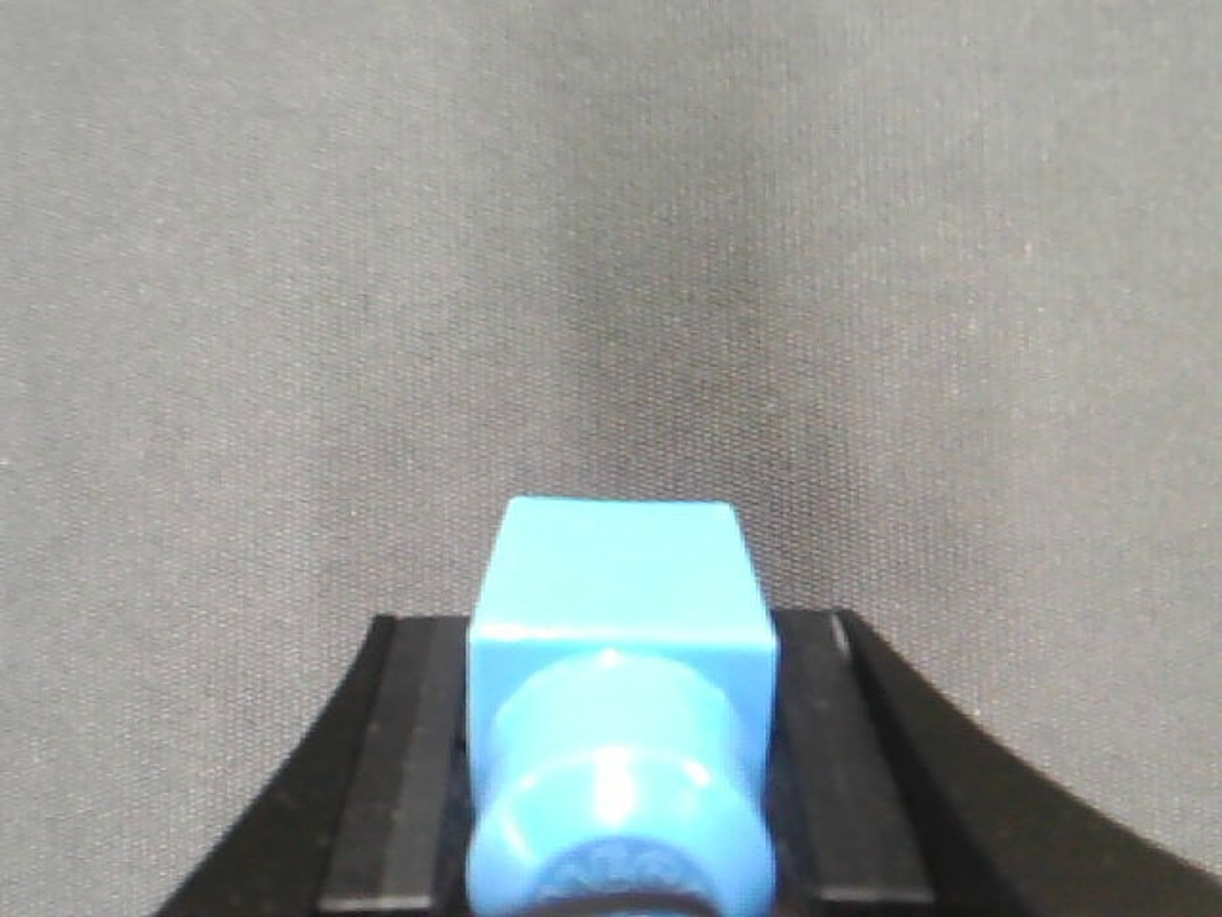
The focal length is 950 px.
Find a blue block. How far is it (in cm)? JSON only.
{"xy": [621, 667], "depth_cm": 8.5}
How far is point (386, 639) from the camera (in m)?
0.10
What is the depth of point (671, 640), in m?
0.09
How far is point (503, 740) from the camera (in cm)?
8.4
